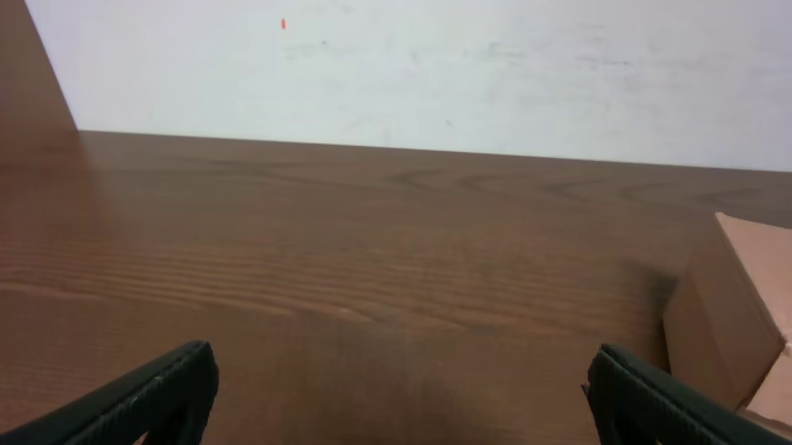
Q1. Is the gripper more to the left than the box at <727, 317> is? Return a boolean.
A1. True

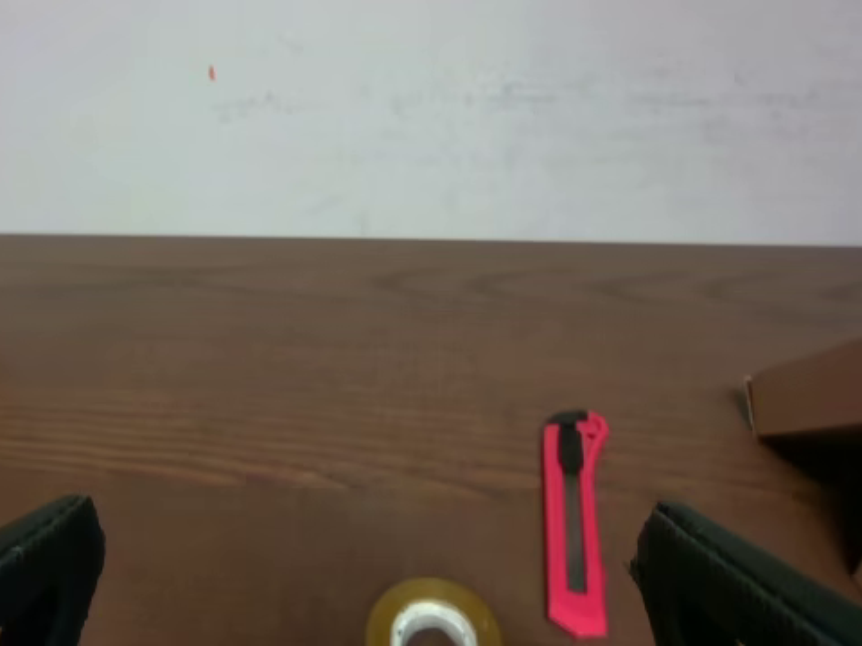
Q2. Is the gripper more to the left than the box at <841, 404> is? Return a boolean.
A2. True

